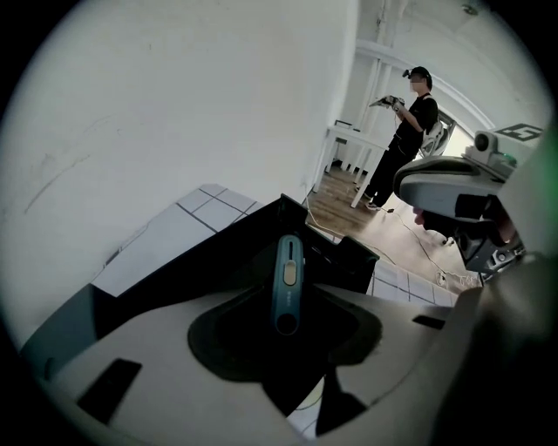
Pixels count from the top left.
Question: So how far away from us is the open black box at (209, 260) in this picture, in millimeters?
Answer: around 110 millimeters

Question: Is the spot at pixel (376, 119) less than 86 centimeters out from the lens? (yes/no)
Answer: no

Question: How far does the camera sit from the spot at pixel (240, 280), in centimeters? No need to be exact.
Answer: around 13 centimeters

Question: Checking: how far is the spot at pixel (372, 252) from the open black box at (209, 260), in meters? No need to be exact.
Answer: around 0.16 meters

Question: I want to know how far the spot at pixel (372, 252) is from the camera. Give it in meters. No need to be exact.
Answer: around 0.11 meters

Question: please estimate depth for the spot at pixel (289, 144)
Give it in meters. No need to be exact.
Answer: around 0.48 meters

